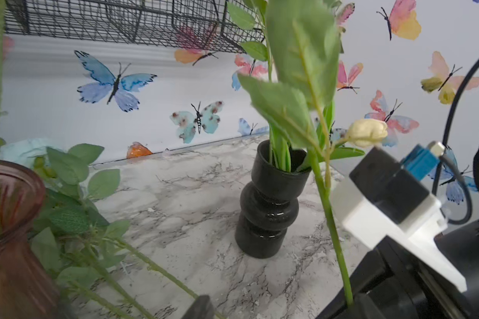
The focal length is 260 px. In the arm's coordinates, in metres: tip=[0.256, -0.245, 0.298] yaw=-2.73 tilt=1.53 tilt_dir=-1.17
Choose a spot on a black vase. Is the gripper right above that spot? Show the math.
Black vase: pixel (270, 207)
Where the gripper would land: below the picture
Offset right in the picture: about 0.038 m
Offset up in the picture: about 0.267 m
Picture right, in the arm's axes = (cos(yaw), sin(yaw)) = (cos(-2.73), sin(-2.73)) = (-0.916, -0.400)
Picture up, in the arm's axes = (-sin(yaw), cos(yaw)) = (0.400, -0.916)
Move = offset right * picture right + offset up * picture up = 0.038 * (-0.916, -0.400) + 0.267 * (0.400, -0.916) = (0.072, -0.260) m
Target = tip + move = (0.256, -0.245) + (0.072, -0.260) = (0.328, -0.505) m
Length of the move = sqrt(0.072^2 + (-0.260)^2) = 0.270 m
Lined up (within 0.02 m)? 0.270 >= 0.02, so no
